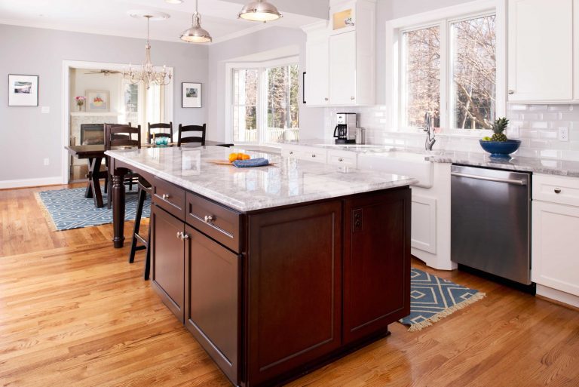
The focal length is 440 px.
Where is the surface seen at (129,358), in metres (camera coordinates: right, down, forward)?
(-0.81, 0.83, 2.23)

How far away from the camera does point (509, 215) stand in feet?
9.92

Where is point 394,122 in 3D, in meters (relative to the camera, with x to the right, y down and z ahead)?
(1.14, -0.77, 4.81)

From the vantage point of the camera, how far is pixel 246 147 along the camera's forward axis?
8156 millimetres

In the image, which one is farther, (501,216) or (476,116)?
(476,116)

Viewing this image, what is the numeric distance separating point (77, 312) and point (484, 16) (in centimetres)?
398

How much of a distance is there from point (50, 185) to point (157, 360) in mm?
6402

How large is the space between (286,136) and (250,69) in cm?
167

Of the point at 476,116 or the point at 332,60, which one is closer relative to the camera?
the point at 476,116

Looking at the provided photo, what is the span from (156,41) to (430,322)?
741cm

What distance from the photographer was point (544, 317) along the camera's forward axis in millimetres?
2697

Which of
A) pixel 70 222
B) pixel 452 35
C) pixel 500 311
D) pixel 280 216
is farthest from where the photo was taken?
pixel 70 222

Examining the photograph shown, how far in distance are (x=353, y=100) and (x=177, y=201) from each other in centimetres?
300

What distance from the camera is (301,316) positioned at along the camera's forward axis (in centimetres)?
198

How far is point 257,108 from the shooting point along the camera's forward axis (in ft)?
26.9

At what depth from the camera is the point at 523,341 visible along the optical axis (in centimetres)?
241

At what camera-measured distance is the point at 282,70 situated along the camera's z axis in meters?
7.61

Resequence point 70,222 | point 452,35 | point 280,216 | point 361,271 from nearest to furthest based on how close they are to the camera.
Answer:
point 280,216 → point 361,271 → point 452,35 → point 70,222

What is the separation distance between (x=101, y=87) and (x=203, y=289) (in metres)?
8.39

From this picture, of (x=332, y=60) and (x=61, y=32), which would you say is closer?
(x=332, y=60)

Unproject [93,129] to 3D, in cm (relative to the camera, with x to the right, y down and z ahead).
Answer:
(-392, -128, 884)

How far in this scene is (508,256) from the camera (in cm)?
307

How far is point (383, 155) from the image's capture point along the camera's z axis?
156 inches
